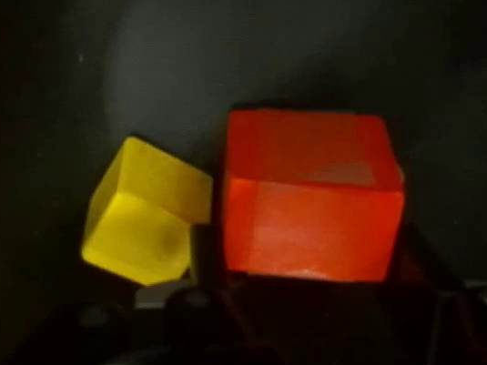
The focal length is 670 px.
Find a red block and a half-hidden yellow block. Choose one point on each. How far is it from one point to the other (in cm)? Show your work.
Red block: at (313, 185), depth ≈ 14.8 cm
Half-hidden yellow block: at (151, 197), depth ≈ 16.6 cm
Gap across the image ≈ 3.7 cm
Depth gap = 16.6 - 14.8 = 1.8 cm
Distance = √(gap across the image² + depth gap²) = √(3.7² + 1.8²) = 4.1 cm
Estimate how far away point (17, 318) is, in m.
0.154
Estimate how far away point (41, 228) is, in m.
0.167
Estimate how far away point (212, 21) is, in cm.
17.2
